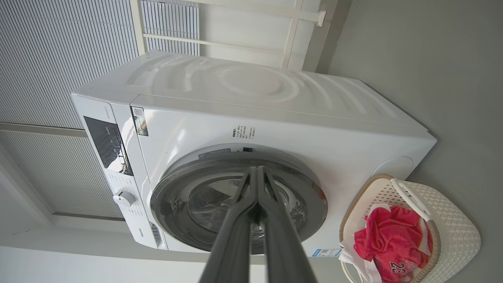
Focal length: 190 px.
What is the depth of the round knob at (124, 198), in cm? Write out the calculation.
Physical size: about 5.0 cm
Edge pixels: (115, 193), (132, 203)
Size in the image = sqrt((132 - 115)^2 + (203 - 193)^2) = 20 px
Depth = focal length * physical size / size in the image = 190 * 5.0 / 20 = 47.5 cm
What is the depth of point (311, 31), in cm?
113.0
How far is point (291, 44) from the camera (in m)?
1.112
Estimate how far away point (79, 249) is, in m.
1.741
